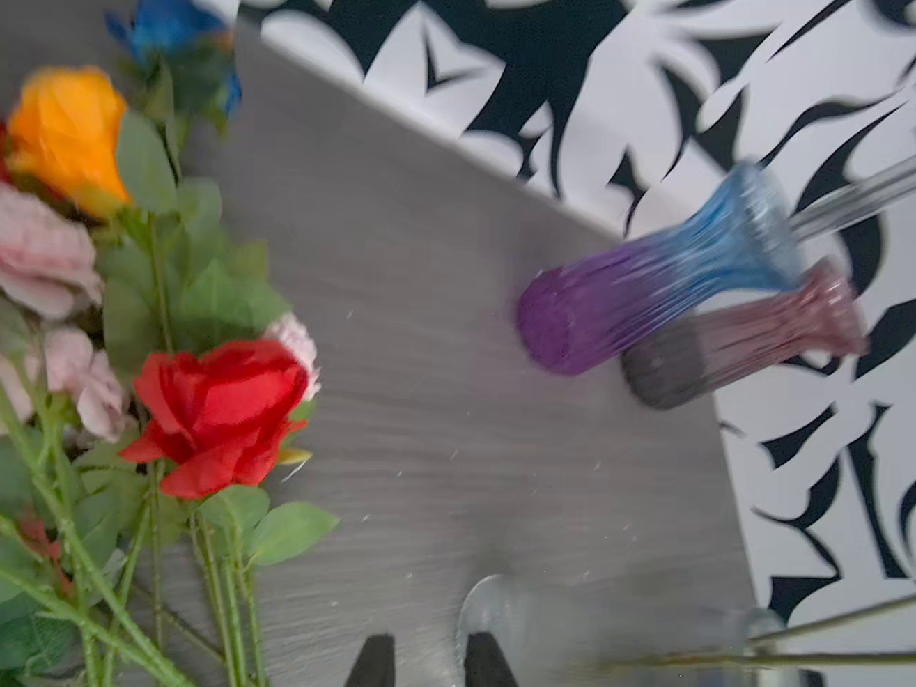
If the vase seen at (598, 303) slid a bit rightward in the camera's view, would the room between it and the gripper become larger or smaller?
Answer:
Larger.
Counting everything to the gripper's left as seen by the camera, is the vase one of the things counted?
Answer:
No.
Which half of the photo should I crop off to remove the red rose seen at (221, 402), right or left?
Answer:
Left.
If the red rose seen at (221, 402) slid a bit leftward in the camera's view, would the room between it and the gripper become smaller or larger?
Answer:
Larger.
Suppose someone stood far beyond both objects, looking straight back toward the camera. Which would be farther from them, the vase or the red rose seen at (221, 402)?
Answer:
The red rose.
